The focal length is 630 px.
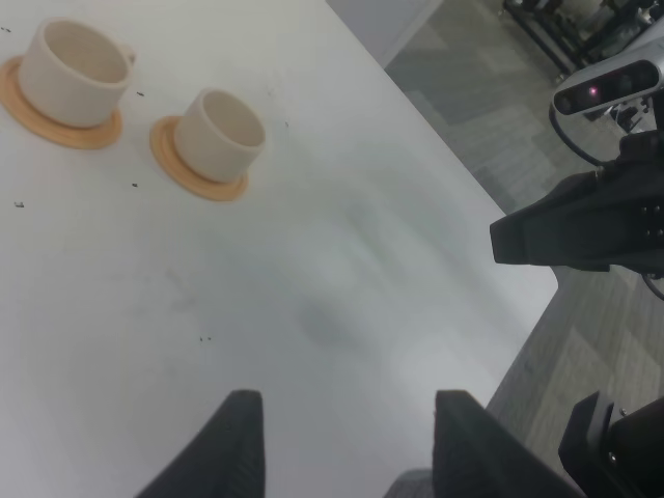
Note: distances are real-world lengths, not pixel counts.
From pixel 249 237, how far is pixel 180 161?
0.186ft

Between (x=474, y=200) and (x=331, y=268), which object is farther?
(x=474, y=200)

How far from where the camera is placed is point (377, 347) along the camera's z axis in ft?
1.222

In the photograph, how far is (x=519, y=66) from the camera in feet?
10.010

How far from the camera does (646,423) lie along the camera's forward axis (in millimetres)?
417

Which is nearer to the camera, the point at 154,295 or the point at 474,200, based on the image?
the point at 154,295

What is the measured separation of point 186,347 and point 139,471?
60mm

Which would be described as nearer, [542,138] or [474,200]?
[474,200]

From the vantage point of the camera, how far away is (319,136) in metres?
0.455

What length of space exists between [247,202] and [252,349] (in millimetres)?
96

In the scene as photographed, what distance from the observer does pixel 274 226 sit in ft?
1.229

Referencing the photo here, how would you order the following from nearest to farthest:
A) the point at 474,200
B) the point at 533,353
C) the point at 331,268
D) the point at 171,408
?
the point at 171,408 < the point at 331,268 < the point at 474,200 < the point at 533,353

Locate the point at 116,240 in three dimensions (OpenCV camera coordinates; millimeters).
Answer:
(-103, -4, 304)

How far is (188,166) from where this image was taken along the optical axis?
0.352 meters

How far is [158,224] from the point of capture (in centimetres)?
32.4

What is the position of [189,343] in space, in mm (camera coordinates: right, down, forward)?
(-66, 45, 296)

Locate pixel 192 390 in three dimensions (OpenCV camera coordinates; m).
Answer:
(-0.062, 0.064, 0.285)

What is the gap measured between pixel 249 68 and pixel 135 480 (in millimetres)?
296

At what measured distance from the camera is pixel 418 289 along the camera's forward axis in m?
0.426

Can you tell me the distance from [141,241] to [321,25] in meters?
0.318

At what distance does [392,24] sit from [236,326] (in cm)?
127.3

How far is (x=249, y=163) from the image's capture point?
0.360m

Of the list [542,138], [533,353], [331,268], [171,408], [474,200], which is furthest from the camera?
[542,138]
